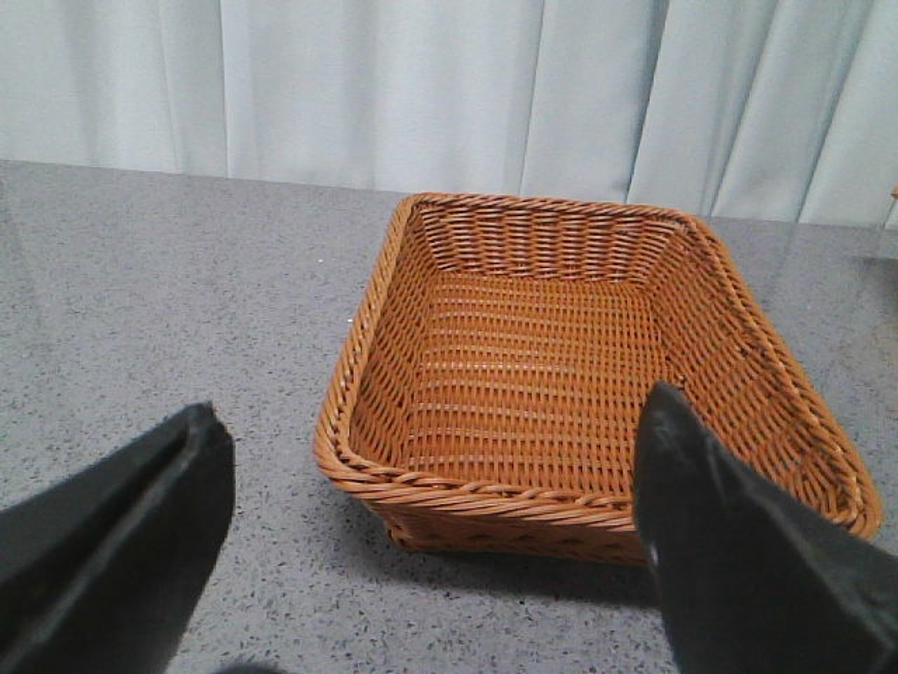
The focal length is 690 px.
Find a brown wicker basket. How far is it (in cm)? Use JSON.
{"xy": [519, 326], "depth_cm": 50.3}
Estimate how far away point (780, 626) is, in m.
0.075
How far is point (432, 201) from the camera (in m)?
0.557
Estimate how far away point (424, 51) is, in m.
0.685
